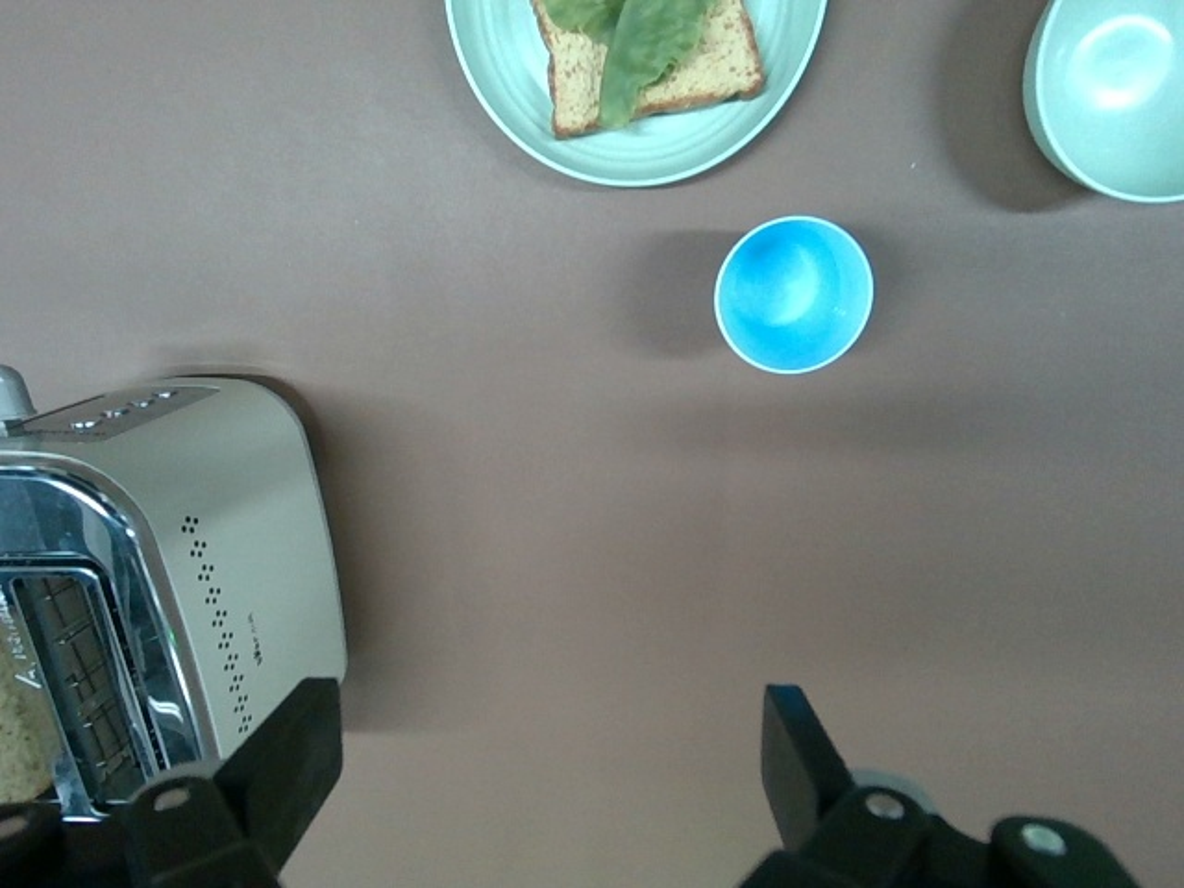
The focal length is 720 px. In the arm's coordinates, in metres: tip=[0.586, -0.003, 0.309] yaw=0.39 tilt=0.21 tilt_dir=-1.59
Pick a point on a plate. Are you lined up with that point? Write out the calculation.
Plate: pixel (663, 148)
Where the gripper would land: (622, 412)
Error right in the image ~ 0.025 m
Error up in the image ~ 0.156 m
Image right, in the arm's axes = (cos(yaw), sin(yaw)) = (cos(0.39), sin(0.39)) = (0.925, 0.380)
Image up, in the arm's axes = (-sin(yaw), cos(yaw)) = (-0.380, 0.925)
Move = error right * image right + error up * image up = 0.025 * (0.925, 0.380) + 0.156 * (-0.380, 0.925) = (-0.036, 0.154) m
Goal = tip + move = (0.586, -0.003) + (-0.036, 0.154) = (0.550, 0.151) m
Length of the move = sqrt((-0.036)**2 + 0.154**2) = 0.158 m
Lined up (within 0.02 m)? 0.158 >= 0.02, so no
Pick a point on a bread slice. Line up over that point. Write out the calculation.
Bread slice: pixel (722, 69)
Where the gripper would land: (622, 412)
Error right in the image ~ 0.056 m
Error up in the image ~ 0.192 m
Image right, in the arm's axes = (cos(yaw), sin(yaw)) = (cos(0.39), sin(0.39)) = (0.925, 0.380)
Image up, in the arm's axes = (-sin(yaw), cos(yaw)) = (-0.380, 0.925)
Move = error right * image right + error up * image up = 0.056 * (0.925, 0.380) + 0.192 * (-0.380, 0.925) = (-0.021, 0.199) m
Goal = tip + move = (0.586, -0.003) + (-0.021, 0.199) = (0.565, 0.196) m
Length of the move = sqrt((-0.021)**2 + 0.199**2) = 0.200 m
Lined up to begin with (within 0.02 m)? 0.200 >= 0.02, so no
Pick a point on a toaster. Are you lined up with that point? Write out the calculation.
Toaster: pixel (171, 600)
Where the gripper would land: (622, 412)
Error right in the image ~ -0.203 m
Error up in the image ~ -0.050 m
Image right, in the arm's axes = (cos(yaw), sin(yaw)) = (cos(0.39), sin(0.39)) = (0.925, 0.380)
Image up, in the arm's axes = (-sin(yaw), cos(yaw)) = (-0.380, 0.925)
Move = error right * image right + error up * image up = -0.203 * (0.925, 0.380) + (-0.050) * (-0.380, 0.925) = (-0.169, -0.123) m
Goal = tip + move = (0.586, -0.003) + (-0.169, -0.123) = (0.417, -0.126) m
Length of the move = sqrt((-0.169)**2 + (-0.123)**2) = 0.209 m
Lined up (within 0.02 m)? 0.209 >= 0.02, so no
